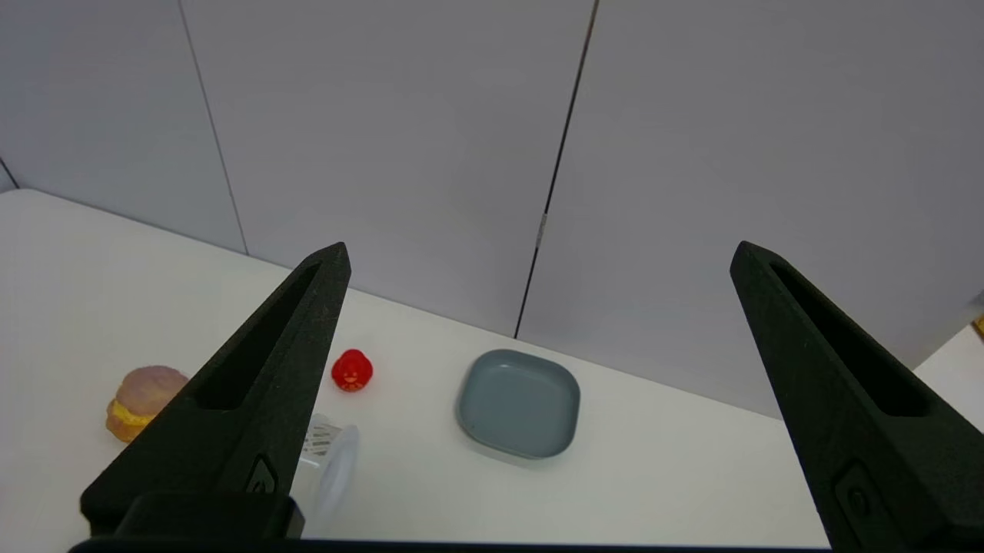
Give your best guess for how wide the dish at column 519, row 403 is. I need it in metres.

0.142

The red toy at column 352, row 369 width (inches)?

1.8

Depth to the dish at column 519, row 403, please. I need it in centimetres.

60.1

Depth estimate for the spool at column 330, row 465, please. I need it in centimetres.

43.2

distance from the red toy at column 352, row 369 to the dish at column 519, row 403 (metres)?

0.200

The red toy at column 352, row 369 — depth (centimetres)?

57.2

